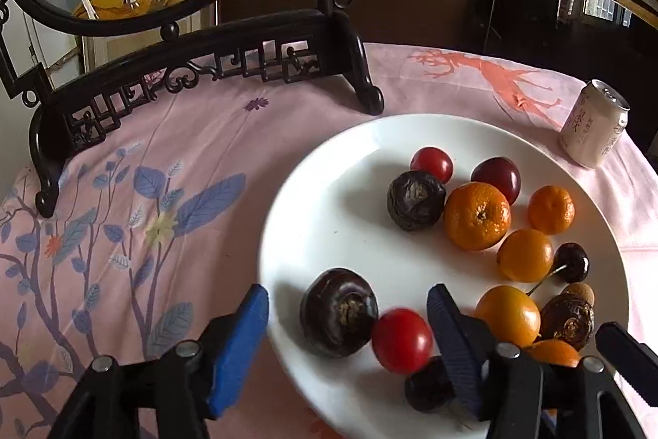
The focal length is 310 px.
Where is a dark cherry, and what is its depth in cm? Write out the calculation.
Pixel: (339, 306)
Edge pixels: (307, 340), (370, 286)
Apparent span = √((370 - 307)² + (340 - 286)²) = 83 px
Real span ≈ 4.1 cm
Depth = focal length · real span / apparent span = 310 · 4.1 / 83 = 15.3 cm
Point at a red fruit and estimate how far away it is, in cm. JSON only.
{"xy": [401, 333], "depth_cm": 12.7}
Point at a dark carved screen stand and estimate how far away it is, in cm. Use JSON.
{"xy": [108, 89], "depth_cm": 23.1}
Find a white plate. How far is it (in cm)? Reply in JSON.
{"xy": [327, 217], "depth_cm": 20.9}
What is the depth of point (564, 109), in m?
0.354
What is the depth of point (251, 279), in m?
0.182
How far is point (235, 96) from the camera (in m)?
0.324
